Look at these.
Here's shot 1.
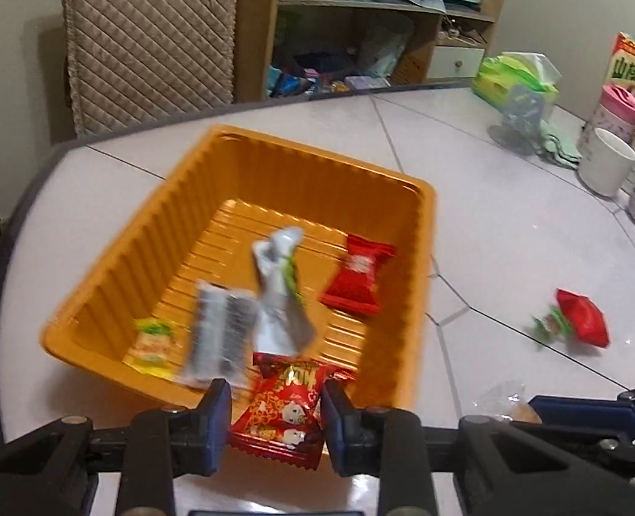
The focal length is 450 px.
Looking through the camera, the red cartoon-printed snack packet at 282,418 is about 14.1 cm away.
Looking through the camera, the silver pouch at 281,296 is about 33.2 cm away.
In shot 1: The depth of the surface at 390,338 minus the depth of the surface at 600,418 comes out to 14.2 cm.
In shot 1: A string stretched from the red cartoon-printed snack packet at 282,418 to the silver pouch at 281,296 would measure 19.3 cm.
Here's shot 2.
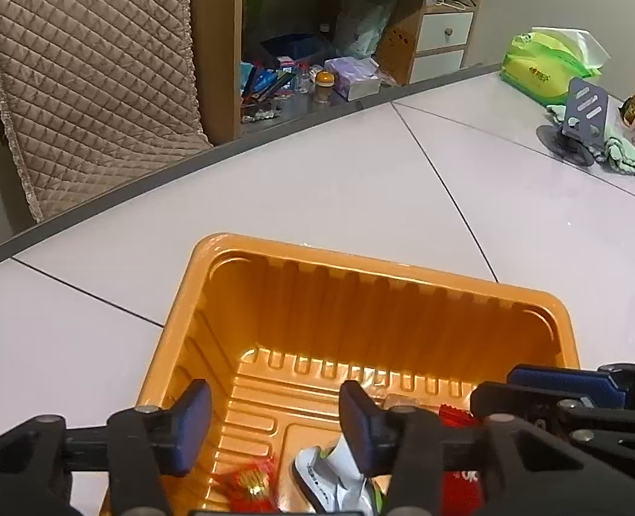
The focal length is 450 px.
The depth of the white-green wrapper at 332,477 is 20.2 cm.
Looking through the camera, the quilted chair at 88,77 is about 76.2 cm away.
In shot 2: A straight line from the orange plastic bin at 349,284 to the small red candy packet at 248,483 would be 11.7 cm long.
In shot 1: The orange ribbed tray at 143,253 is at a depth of 30.4 cm.
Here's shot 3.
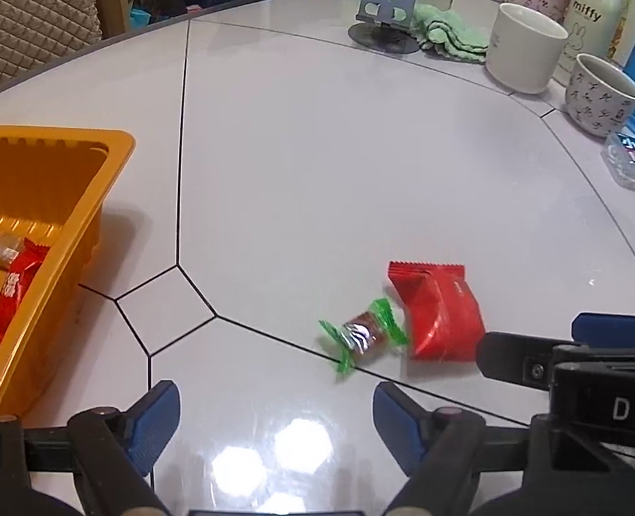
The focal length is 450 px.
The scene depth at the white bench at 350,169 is 33.8 cm.
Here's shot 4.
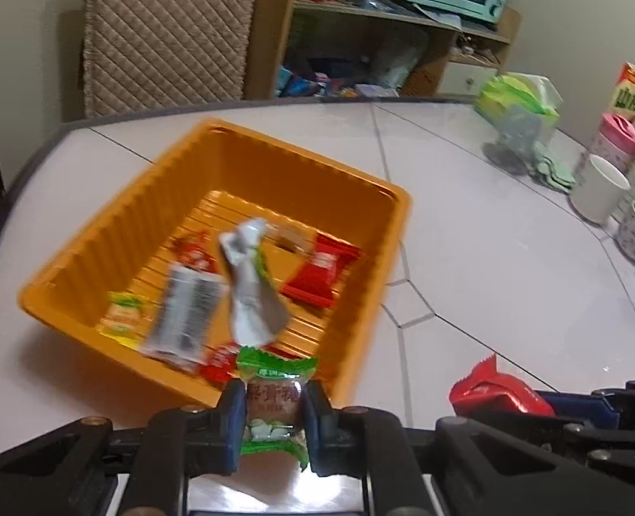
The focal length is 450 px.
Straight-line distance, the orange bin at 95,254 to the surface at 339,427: 25.5 cm.
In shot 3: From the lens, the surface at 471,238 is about 30.8 cm away.
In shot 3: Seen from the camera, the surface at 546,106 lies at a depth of 45.1 cm.
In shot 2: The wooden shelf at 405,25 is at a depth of 112.9 cm.
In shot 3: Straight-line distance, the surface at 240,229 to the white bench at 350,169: 10.1 cm.
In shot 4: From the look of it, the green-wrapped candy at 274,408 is 13.9 cm from the camera.
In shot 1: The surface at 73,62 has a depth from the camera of 86.3 cm.
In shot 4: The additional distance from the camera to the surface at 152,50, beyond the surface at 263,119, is 40.1 cm.
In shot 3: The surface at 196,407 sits 21.5 cm from the camera.
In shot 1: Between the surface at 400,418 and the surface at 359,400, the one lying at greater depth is the surface at 359,400.
